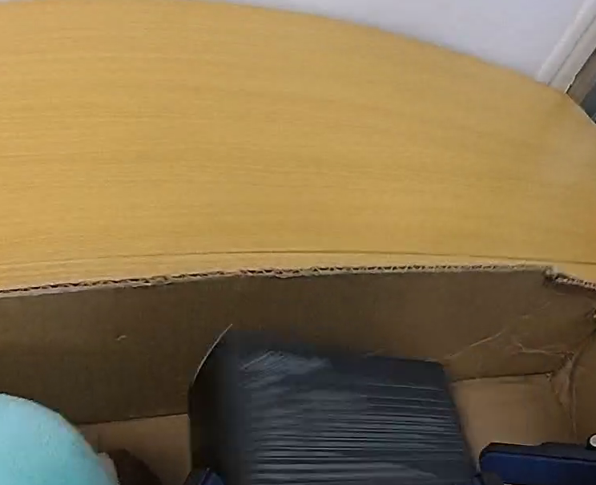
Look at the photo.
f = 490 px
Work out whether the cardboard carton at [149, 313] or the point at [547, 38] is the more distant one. point at [547, 38]
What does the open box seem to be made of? Corrugated cardboard
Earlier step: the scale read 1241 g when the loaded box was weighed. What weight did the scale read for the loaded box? 1241 g
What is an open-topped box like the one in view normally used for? It is used for storing or carrying things.
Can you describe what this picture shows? An open box on a wood-grain surface holds a black object with a ridged, shiny surface, with a rounded light-teal item at the lower left and dark blue parts at the bottom edge.
